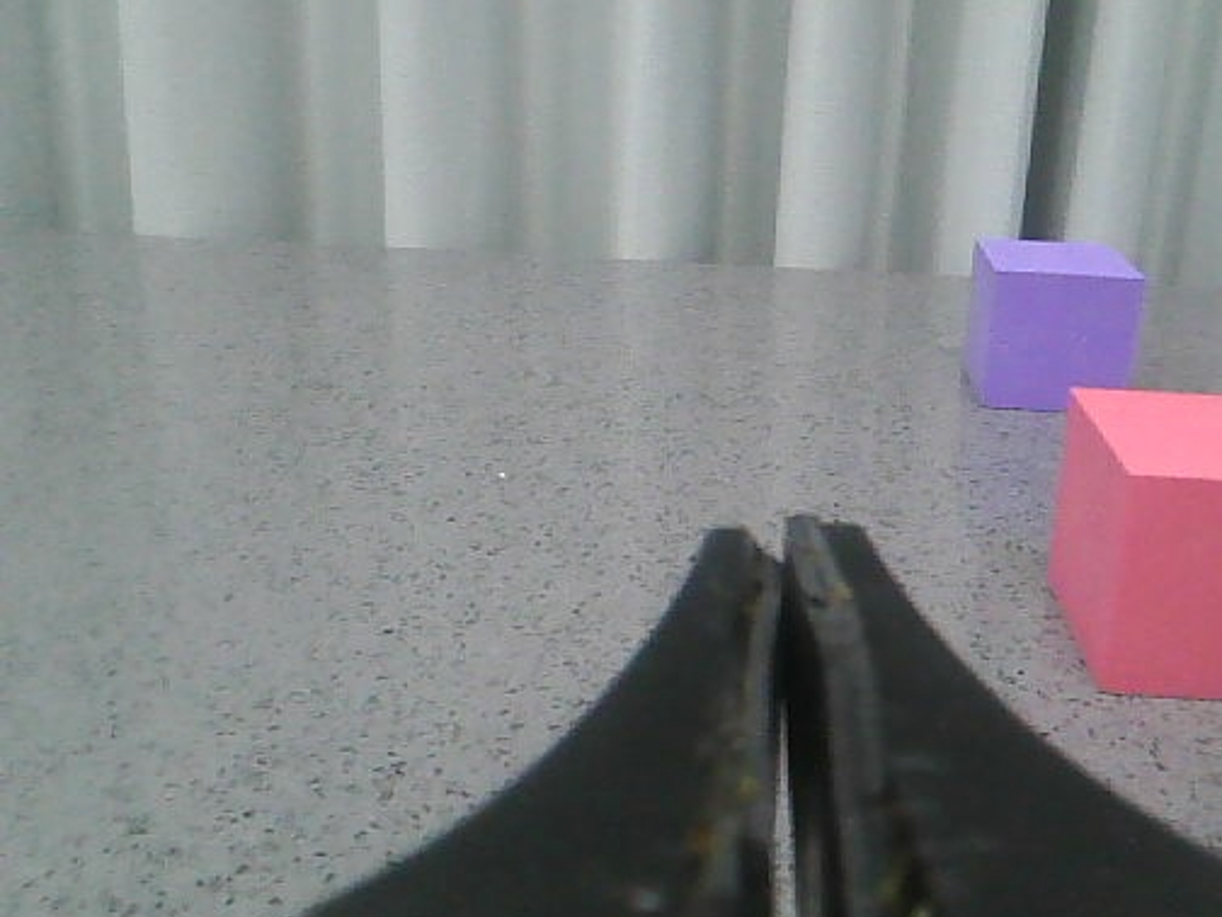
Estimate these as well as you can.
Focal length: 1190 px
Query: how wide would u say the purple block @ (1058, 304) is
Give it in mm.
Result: 68 millimeters or so.
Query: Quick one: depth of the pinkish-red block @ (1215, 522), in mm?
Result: Roughly 288 millimeters from the viewpoint.
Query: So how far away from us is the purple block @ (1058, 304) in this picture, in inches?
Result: That's 19.1 inches.
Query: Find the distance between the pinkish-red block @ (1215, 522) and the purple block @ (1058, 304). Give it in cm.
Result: About 20.5 centimeters.
